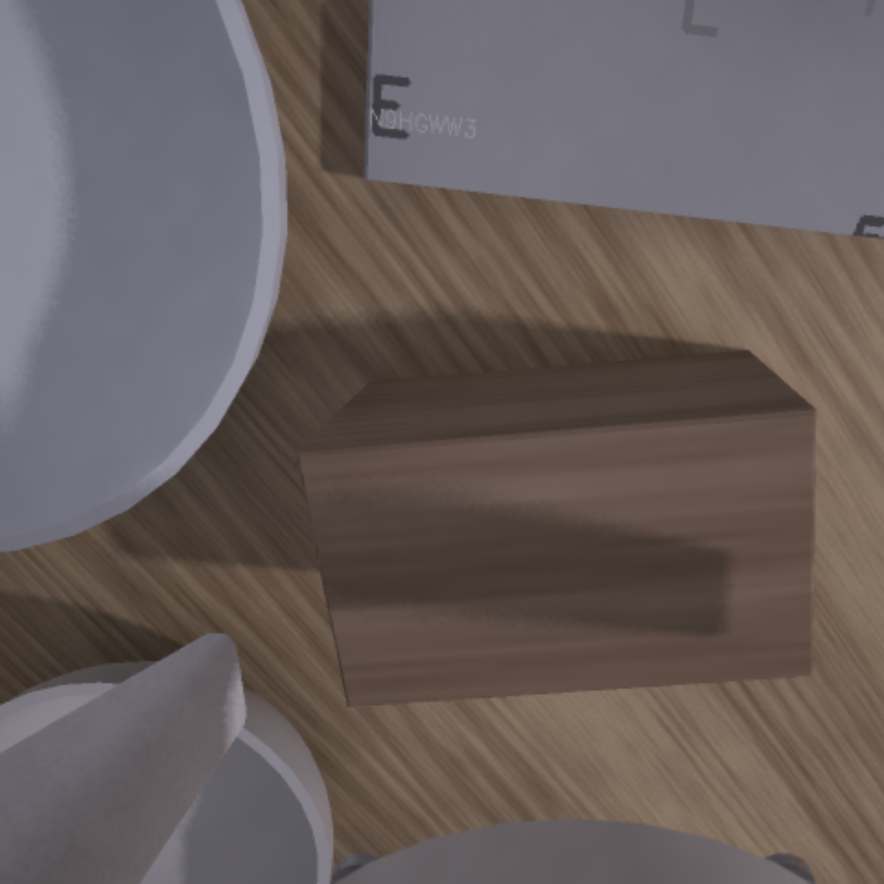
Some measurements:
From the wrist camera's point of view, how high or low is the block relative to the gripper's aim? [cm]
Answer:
Up by 1.6 cm.
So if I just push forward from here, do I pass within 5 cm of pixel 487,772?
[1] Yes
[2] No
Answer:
[2] No
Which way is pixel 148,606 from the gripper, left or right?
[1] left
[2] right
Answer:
[1] left
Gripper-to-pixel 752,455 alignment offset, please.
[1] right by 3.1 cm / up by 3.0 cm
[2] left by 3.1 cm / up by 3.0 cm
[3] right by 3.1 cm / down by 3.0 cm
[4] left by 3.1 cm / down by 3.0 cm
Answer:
[1] right by 3.1 cm / up by 3.0 cm
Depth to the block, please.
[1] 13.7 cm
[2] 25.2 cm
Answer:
[1] 13.7 cm
